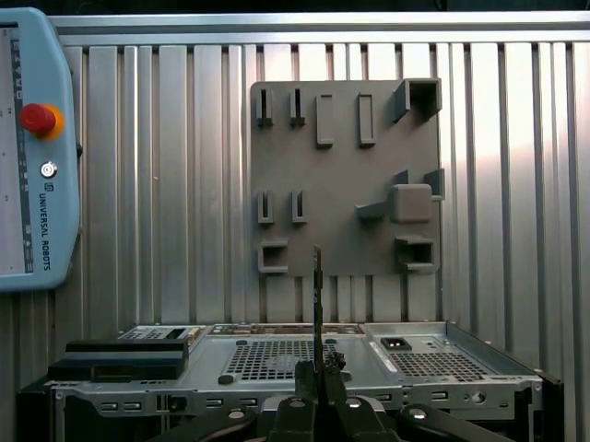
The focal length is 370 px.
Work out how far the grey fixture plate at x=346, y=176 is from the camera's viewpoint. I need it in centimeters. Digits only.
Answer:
40.3
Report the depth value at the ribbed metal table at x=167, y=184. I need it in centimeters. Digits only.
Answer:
40.6
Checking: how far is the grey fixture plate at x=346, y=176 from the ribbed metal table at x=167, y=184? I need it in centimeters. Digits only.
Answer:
19.9
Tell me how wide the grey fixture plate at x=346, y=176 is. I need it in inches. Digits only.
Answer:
7.8
